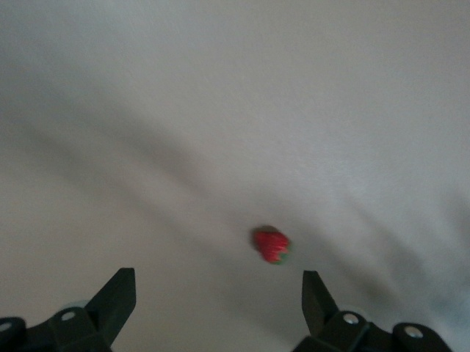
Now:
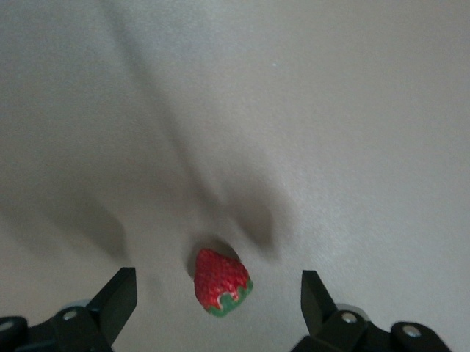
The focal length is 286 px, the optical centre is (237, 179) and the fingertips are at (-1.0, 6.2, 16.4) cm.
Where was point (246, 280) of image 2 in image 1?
[287, 241]
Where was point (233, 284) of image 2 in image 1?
[281, 245]
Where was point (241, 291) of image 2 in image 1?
[287, 247]
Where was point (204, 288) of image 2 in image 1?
[265, 252]
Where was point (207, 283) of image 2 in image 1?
[266, 250]
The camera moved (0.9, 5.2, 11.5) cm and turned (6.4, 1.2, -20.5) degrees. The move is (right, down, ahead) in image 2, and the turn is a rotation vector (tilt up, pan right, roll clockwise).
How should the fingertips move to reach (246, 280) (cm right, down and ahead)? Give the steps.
In image 1: (287, 241)
Lens distortion: small, but the shift is too small to rely on once the turn is undone
Depth by eye ~ 16.0 cm
Right of the camera = (x - centre x) * depth / focal length = (246 - 237) * 16.0 / 286 = 0.5 cm
Down from the camera = (y - centre y) * depth / focal length = (280 - 179) * 16.0 / 286 = 5.7 cm
Offset = (right, down, depth) - fingertips = (0.5, 5.7, 16.0) - (-1.0, 6.2, 16.4) = (1.5, -0.5, -0.4) cm
Between the fingers? yes
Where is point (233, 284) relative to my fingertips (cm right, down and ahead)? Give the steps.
In image 1: (281, 245)
Lens distortion: small, but the shift is too small to rely on once the turn is undone
Depth by eye ~ 15.4 cm
Right of the camera = (x - centre x) * depth / focal length = (233 - 237) * 15.4 / 286 = -0.2 cm
Down from the camera = (y - centre y) * depth / focal length = (284 - 179) * 15.4 / 286 = 5.7 cm
Offset = (right, down, depth) - fingertips = (-0.2, 5.7, 15.4) - (-1.0, 6.2, 16.4) = (0.8, -0.5, -1.0) cm
Between the fingers? yes
